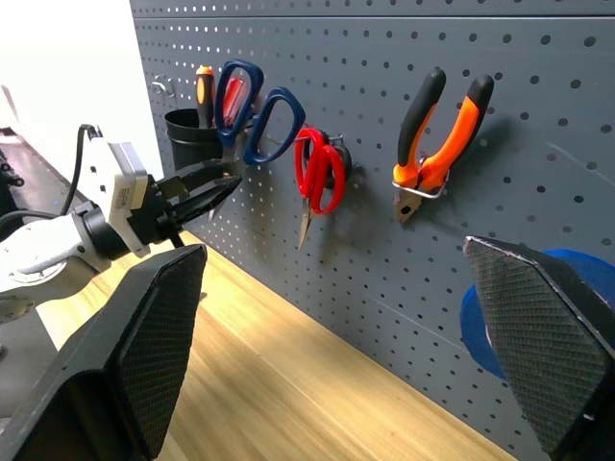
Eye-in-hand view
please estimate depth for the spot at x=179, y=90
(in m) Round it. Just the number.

0.61

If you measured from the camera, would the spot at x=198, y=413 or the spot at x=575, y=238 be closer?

spot at x=575, y=238

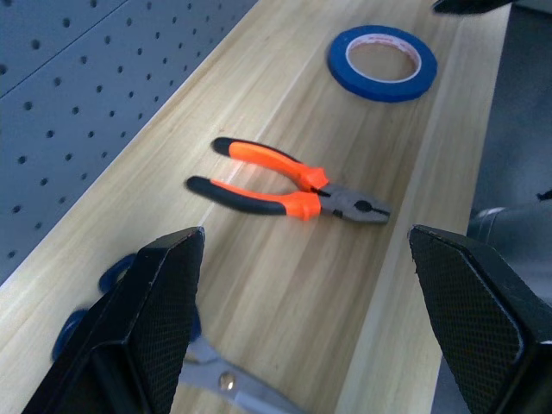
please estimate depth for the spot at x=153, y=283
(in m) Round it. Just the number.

0.07

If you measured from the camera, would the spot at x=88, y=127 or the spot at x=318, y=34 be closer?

spot at x=88, y=127

